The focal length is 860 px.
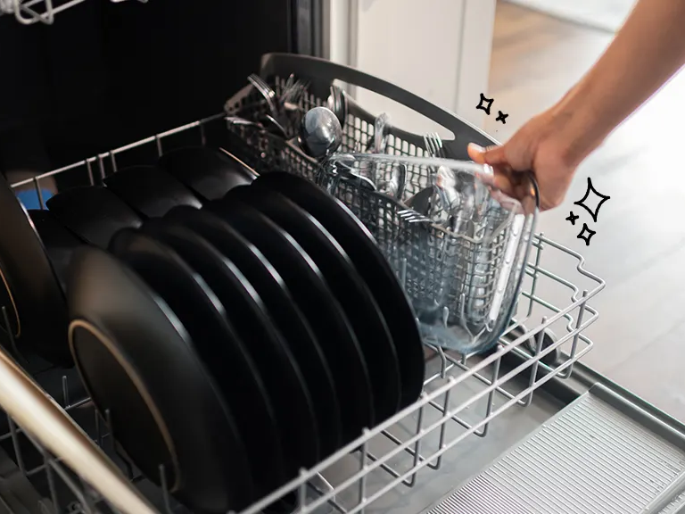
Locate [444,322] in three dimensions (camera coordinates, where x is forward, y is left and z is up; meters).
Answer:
(0.78, -0.09, -0.06)

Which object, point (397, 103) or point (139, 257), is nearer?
point (139, 257)

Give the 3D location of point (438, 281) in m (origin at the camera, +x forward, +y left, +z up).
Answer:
(0.78, -0.09, -0.02)

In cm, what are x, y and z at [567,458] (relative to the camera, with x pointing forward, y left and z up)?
(81, -21, -19)

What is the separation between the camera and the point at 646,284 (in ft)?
4.56

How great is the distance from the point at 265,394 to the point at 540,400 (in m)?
0.41

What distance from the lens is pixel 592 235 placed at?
1.51 metres

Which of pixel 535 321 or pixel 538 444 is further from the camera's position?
pixel 535 321

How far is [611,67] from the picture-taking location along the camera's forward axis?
67 centimetres

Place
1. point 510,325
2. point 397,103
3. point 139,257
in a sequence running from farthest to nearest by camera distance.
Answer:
point 397,103, point 510,325, point 139,257

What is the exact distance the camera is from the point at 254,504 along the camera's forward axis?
0.57 meters

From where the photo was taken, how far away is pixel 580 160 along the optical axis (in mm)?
727

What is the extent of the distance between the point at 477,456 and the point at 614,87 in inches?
14.8

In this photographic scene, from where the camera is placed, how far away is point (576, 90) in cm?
71

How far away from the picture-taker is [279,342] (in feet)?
2.02

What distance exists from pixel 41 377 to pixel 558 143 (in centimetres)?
57

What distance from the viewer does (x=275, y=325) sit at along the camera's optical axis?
64 centimetres

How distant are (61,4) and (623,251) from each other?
0.98 m

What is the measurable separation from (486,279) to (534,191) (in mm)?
88

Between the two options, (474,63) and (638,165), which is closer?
(474,63)

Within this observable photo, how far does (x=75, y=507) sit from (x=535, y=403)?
1.53 feet

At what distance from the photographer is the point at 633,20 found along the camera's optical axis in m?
0.64

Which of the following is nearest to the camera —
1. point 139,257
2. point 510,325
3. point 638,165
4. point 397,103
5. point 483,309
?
point 139,257
